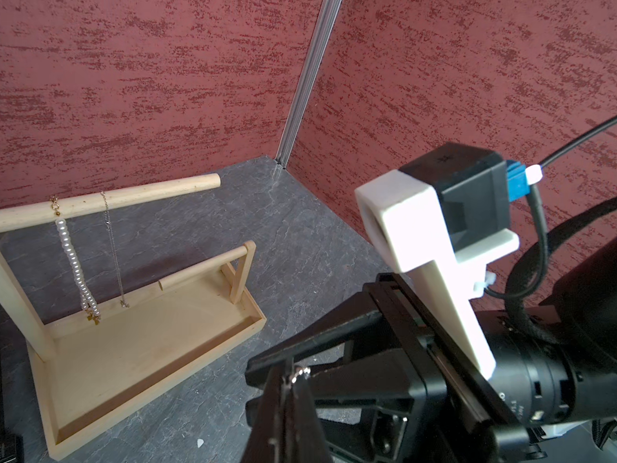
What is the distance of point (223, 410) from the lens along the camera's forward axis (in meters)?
0.385

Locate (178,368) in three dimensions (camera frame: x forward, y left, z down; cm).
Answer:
(39.3, 20.2, 19.8)

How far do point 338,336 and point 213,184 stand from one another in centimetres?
26.0

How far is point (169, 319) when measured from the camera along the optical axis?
1.424 feet

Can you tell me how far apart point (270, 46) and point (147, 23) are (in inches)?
11.83

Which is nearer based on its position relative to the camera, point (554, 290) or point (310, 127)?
point (554, 290)

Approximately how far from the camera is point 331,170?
867 millimetres

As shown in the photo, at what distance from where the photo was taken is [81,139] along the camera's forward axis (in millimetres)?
442

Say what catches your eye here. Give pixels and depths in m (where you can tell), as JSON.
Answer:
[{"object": "pearl strand", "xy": [73, 261]}, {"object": "jewelry display stand", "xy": [95, 199], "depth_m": 0.248}, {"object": "thin chain", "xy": [113, 249]}]

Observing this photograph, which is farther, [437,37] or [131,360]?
[437,37]

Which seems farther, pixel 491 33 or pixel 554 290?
pixel 491 33

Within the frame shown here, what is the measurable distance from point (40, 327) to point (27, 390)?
0.091 metres

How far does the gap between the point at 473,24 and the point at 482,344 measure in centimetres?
66.6

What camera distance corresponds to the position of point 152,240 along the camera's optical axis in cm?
52.2

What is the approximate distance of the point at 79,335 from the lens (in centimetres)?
36.6

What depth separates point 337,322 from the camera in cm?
15.3

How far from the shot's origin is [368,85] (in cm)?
71.2

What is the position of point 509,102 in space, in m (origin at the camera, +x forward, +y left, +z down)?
(0.566, -0.399, -0.242)
